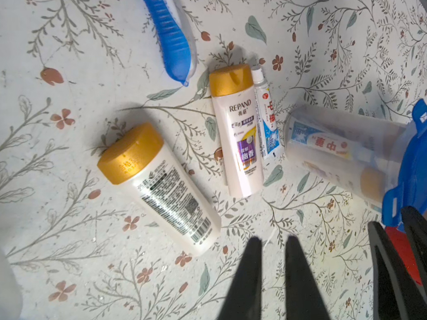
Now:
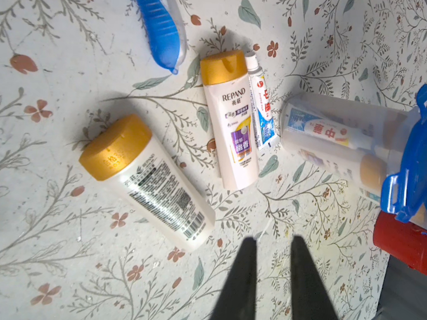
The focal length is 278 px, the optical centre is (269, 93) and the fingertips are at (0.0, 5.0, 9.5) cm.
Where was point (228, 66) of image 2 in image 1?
[235, 78]
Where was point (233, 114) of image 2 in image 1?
[239, 124]
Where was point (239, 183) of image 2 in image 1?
[245, 191]
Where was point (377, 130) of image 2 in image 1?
[377, 143]
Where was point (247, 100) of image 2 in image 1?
[253, 111]
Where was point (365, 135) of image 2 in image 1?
[365, 148]
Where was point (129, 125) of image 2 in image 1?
[142, 133]
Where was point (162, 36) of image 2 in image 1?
[175, 51]
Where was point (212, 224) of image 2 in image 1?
[218, 230]
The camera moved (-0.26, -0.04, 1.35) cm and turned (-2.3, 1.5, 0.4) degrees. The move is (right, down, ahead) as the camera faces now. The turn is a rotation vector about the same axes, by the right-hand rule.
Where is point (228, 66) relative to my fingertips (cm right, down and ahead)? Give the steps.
In image 1: (235, 78)
Lens distortion: small
With the camera's turn undone = (235, 78) rotated by (2.3, -1.5, -0.4) degrees = (227, 67)
Disparity in x = 227 - 228 = -1 px, too small to triangulate
Depth ≈ 22.5 cm
Right of the camera = (x - centre x) · depth / focal length = (228 - 269) · 22.5 / 278 = -3.3 cm
Down from the camera = (y - centre y) · depth / focal length = (66 - 93) · 22.5 / 278 = -2.2 cm
Offset = (right, down, depth) - fingertips = (-3.3, -2.2, 22.5) - (0.0, 5.0, 9.5) = (-3.3, -7.2, 13.0) cm
If I closed now, would that point be between the fingertips? no
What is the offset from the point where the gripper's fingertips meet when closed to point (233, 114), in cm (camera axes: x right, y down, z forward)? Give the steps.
In image 1: (239, 124)
Lens distortion: small
With the camera's turn undone = (239, 124) rotated by (2.3, -1.5, -0.4) degrees = (232, 113)
Disparity in x = 232 - 233 = -1 px, too small to triangulate
Depth ≈ 23.5 cm
Right of the camera = (x - centre x) · depth / focal length = (233 - 269) · 23.5 / 278 = -3.0 cm
Down from the camera = (y - centre y) · depth / focal length = (114 - 93) · 23.5 / 278 = 1.8 cm
Offset = (right, down, depth) - fingertips = (-3.0, 1.8, 23.5) - (0.0, 5.0, 9.5) = (-3.0, -3.2, 14.0) cm
If I closed now, would that point be between the fingertips? no
